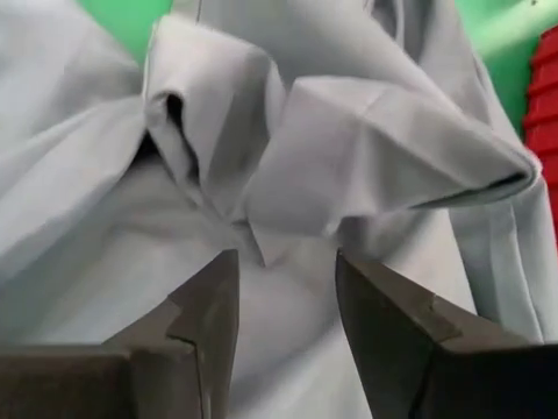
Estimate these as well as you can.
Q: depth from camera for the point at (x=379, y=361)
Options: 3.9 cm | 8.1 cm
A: 8.1 cm
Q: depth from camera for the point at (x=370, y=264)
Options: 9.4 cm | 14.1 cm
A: 9.4 cm
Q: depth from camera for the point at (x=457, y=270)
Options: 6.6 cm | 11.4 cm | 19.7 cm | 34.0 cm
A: 19.7 cm
